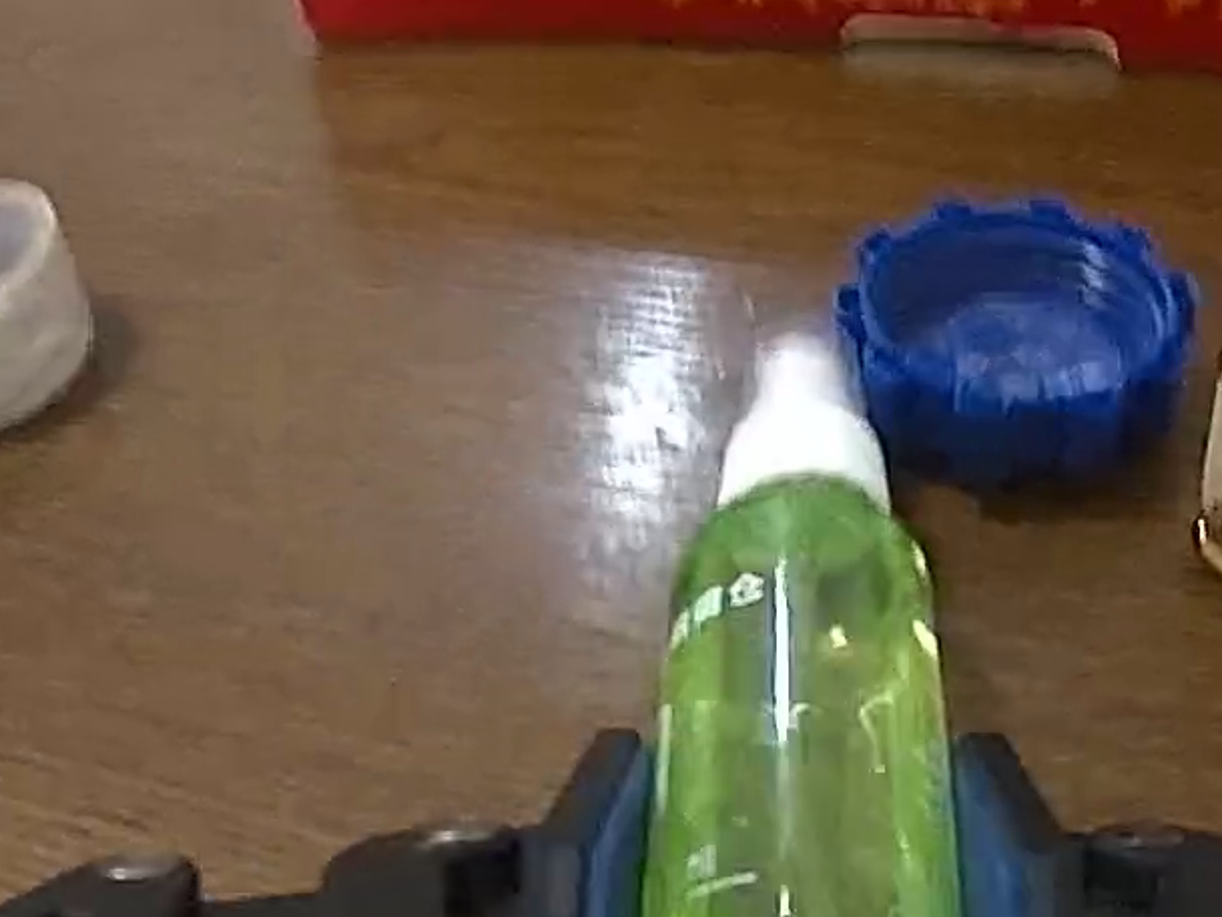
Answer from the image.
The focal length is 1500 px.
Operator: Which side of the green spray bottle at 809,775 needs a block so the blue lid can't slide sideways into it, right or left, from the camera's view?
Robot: right
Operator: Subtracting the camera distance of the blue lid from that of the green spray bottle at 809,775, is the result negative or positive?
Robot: negative
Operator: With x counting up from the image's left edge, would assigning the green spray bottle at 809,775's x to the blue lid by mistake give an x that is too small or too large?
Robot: too small
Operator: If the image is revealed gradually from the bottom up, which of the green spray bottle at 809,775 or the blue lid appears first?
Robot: the green spray bottle
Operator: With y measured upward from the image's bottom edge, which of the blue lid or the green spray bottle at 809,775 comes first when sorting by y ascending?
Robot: the green spray bottle
